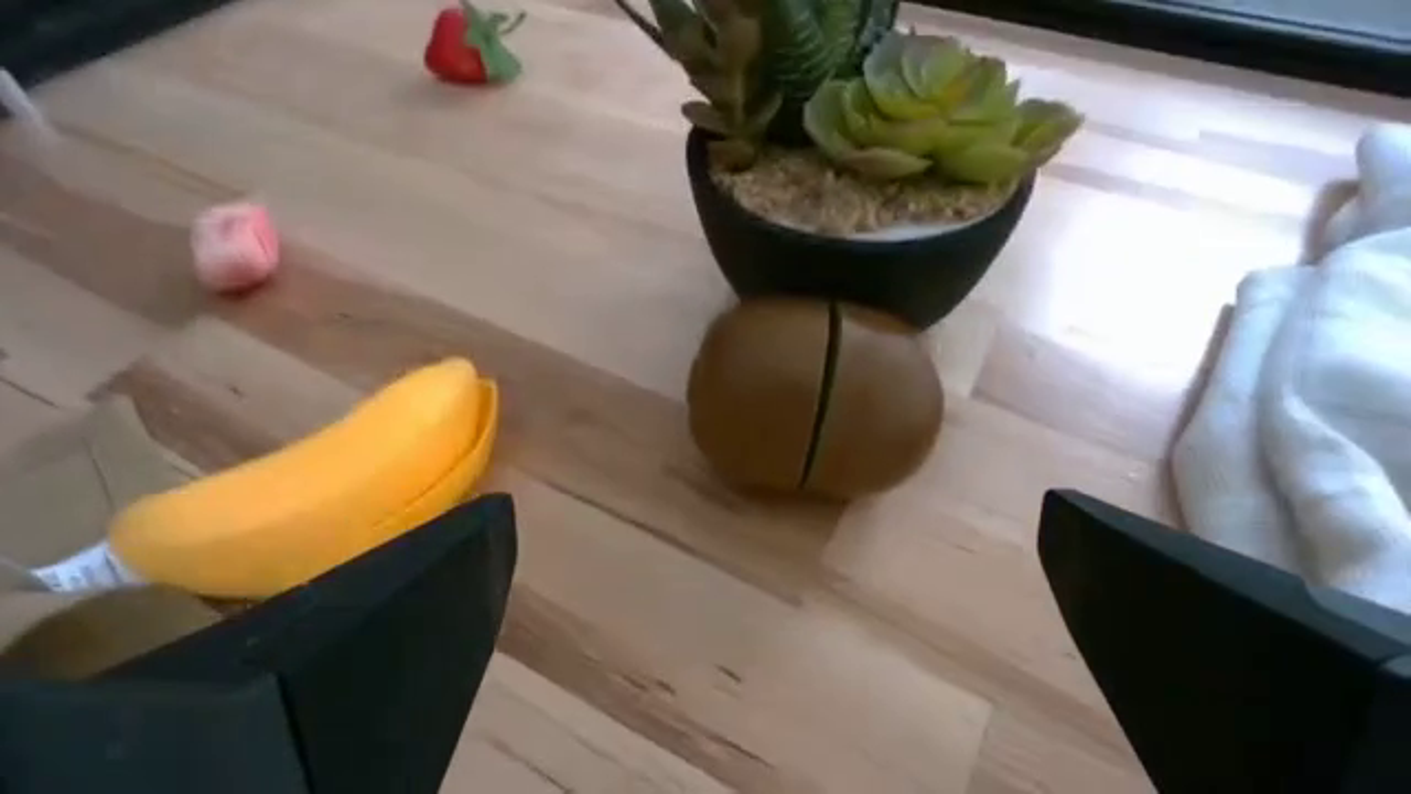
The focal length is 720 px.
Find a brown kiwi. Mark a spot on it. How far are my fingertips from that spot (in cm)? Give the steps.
Where the fingertips would meet: at (790, 521), depth ≈ 10.9 cm
Brown kiwi: at (816, 398), depth ≈ 16.9 cm
Forward = object depth - fingertip depth = 16.9 - 10.9 = 6.0 cm
Right of the fingertips ≈ 1.2 cm
Down from the fingertips ≈ -1.9 cm
Straight-line distance = √(forward² + right² + down²) = √(6.0² + 1.2² + (-1.9)²) = 6.4 cm
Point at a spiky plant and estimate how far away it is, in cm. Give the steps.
Location: (909, 120)
Edges: (810, 102), (1077, 114)
Apparent size = √((1077 - 810)² + (114 - 102)²) = 267 px
Actual size ≈ 7.0 cm
Depth = focal length · actual size / apparent size = 720 · 7.0 / 267 = 18.9 cm
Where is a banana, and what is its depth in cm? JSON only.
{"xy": [237, 537], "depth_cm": 16.3}
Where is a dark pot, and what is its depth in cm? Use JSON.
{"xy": [909, 276], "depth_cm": 18.6}
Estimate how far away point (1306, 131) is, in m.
0.322
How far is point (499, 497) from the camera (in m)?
0.103
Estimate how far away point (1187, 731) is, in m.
0.078
